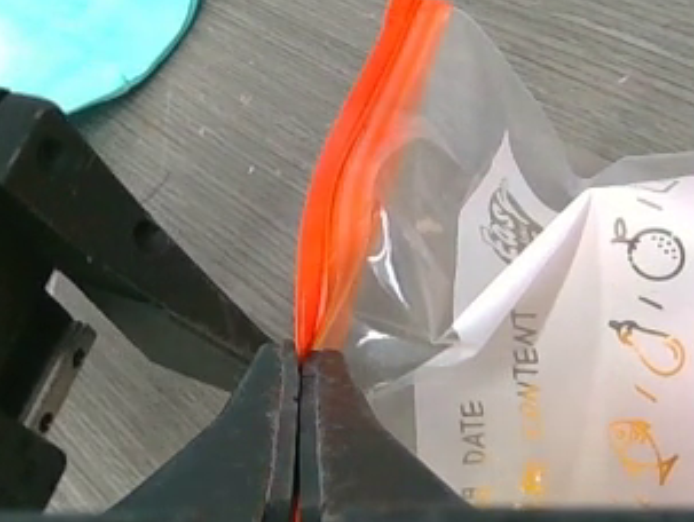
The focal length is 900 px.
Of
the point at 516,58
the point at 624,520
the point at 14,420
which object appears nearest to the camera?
the point at 624,520

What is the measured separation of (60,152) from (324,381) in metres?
0.093

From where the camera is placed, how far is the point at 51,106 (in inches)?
7.16

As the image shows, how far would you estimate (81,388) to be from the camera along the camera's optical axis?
36.2 cm

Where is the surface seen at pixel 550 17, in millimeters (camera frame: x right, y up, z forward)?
(73, 87, 325)

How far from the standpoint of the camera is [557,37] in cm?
32.1

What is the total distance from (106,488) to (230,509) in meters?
0.279

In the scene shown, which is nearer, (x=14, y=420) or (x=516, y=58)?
(x=14, y=420)

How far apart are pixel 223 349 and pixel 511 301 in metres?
0.082

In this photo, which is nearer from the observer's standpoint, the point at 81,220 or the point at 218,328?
the point at 81,220

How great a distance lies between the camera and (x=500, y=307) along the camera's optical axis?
162mm

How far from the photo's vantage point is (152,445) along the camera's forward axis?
338 mm

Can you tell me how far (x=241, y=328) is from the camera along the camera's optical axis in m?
0.221

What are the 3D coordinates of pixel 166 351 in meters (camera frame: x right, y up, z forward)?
(-0.047, -0.024, 0.235)

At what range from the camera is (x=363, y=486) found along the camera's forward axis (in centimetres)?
8.7

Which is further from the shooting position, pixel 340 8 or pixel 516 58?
pixel 340 8

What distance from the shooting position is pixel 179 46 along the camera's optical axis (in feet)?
1.319

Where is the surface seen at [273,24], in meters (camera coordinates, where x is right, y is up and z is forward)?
(-0.031, 0.101, 0.382)

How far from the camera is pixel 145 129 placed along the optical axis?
0.394m

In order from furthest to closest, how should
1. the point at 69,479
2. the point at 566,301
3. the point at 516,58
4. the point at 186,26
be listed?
the point at 186,26
the point at 69,479
the point at 516,58
the point at 566,301

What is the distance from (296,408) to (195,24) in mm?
320

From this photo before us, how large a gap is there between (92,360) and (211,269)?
0.209 feet
